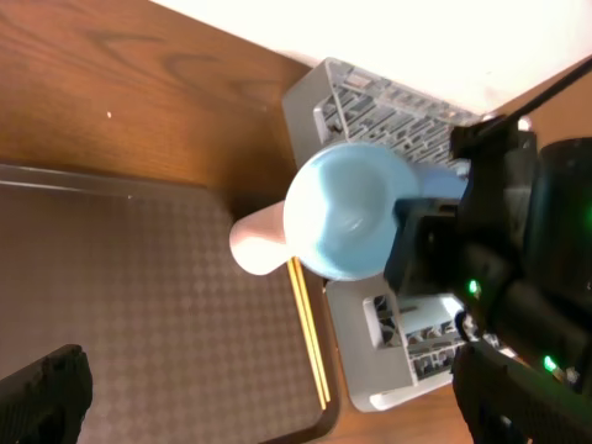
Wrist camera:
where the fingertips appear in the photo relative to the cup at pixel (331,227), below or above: Below
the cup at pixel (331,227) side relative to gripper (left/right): Right
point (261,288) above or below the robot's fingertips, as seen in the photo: Above
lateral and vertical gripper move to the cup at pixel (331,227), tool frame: Right: 5.1 cm; down: 7.8 cm
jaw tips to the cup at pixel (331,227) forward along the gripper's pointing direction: 22.7 cm
